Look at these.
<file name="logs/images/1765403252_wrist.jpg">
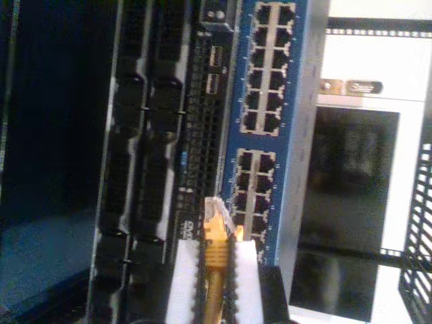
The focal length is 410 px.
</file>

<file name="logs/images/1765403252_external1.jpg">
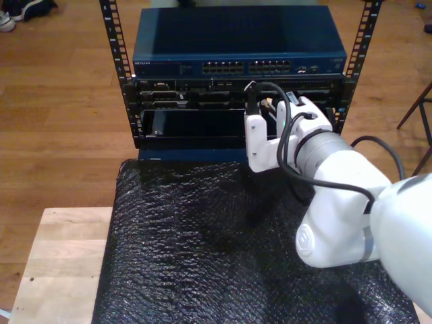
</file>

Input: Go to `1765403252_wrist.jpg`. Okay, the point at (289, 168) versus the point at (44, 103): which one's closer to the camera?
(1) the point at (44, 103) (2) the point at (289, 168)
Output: 2
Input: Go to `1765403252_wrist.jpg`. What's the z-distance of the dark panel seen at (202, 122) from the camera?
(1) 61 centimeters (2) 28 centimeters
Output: 2
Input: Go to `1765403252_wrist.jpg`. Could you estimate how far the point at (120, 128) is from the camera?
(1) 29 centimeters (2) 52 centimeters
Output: 1
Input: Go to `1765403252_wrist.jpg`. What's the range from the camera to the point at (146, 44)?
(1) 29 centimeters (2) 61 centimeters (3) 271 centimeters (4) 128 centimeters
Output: 1
